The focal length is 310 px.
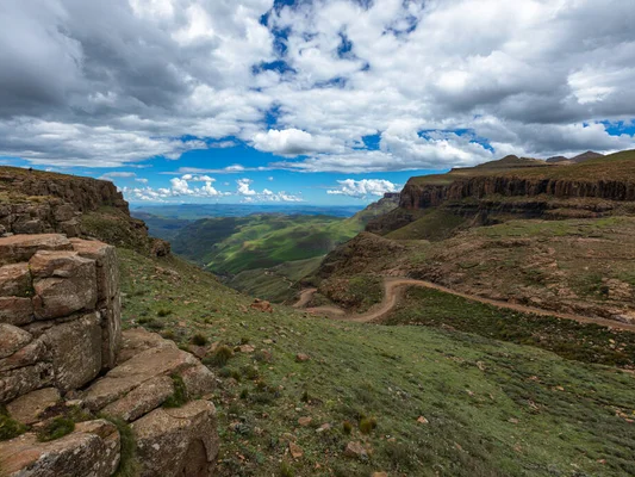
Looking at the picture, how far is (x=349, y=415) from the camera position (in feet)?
46.0

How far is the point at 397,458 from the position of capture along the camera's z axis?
38.8 ft

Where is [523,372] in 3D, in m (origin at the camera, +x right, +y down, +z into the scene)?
(18.81, 12.28, 28.37)

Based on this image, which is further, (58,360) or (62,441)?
(58,360)

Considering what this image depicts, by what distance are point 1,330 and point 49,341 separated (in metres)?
1.02

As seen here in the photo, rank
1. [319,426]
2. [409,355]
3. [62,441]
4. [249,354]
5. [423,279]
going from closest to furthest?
[62,441] < [319,426] < [249,354] < [409,355] < [423,279]

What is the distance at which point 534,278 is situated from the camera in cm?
5444

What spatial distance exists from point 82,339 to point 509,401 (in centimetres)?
2661

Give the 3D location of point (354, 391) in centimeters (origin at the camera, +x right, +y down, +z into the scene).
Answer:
(199, 828, 1670)

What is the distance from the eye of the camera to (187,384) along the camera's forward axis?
9.79 m

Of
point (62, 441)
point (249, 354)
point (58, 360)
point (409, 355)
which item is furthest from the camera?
point (409, 355)

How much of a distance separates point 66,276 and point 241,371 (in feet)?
29.9

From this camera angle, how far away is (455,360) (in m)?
29.7

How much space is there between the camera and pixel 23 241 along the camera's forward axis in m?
9.97

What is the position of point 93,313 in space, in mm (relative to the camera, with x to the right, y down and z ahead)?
(-7072, 2366, 9735)

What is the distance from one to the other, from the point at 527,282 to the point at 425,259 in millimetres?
26008

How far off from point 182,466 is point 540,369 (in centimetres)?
3303

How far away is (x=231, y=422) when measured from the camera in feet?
37.5

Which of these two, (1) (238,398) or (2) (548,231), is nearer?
(1) (238,398)

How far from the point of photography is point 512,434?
17815 mm

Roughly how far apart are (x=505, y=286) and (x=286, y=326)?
151ft

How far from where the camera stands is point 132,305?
70.6 ft

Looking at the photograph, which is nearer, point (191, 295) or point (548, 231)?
point (191, 295)
